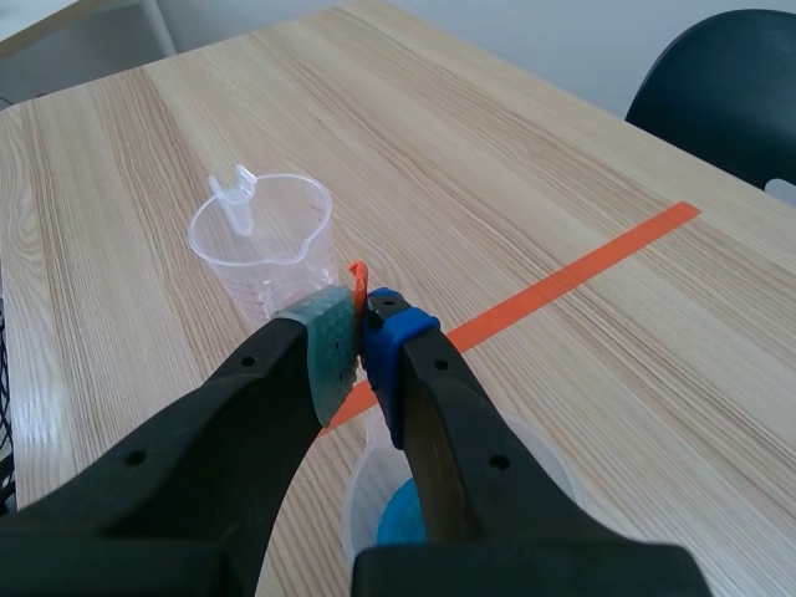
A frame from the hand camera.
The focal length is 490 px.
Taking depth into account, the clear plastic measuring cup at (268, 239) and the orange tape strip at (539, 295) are 21 centimetres apart.
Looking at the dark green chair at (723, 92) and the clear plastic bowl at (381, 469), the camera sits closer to the clear plastic bowl.
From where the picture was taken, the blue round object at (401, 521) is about 25 centimetres away.
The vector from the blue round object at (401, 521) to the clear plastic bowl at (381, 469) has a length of 4 centimetres.
